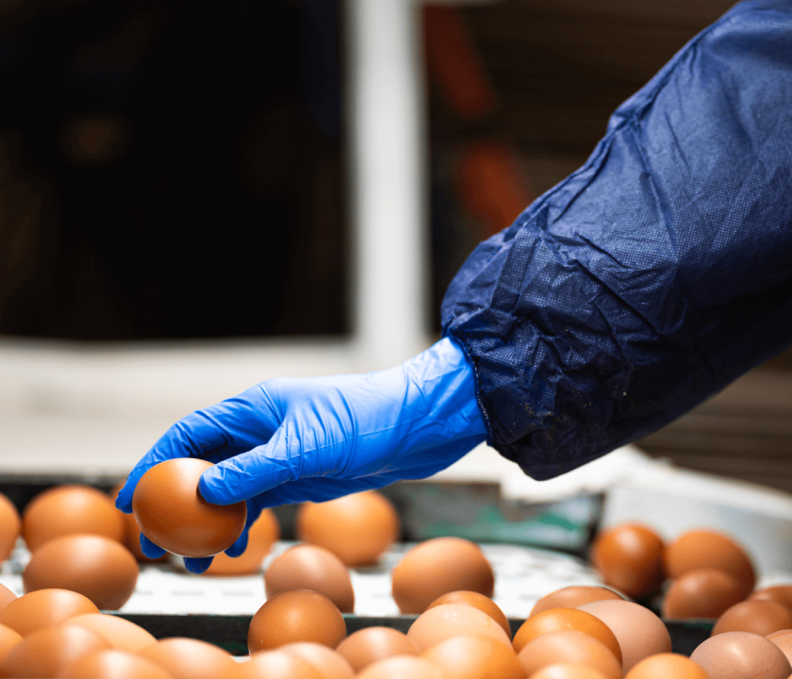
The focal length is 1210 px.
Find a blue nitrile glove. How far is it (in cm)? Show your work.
Location: (325, 436)
Edges: (122, 489), (475, 396)
Size in the image = √((475 - 122)² + (489 - 396)²) = 365 px
True size ≈ 18.5 cm
Depth = focal length · true size / size in the image = 1210 · 18.5 / 365 = 61.3 cm
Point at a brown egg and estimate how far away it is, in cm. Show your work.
Location: (84, 569)
Edges: (29, 562), (137, 576)
Size in the image = √((137 - 29)² + (576 - 562)²) = 109 px
True size ≈ 5.6 cm
Depth = focal length · true size / size in the image = 1210 · 5.6 / 109 = 62.2 cm
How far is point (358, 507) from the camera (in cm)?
74.8
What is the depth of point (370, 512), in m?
0.748
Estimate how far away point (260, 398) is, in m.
0.611
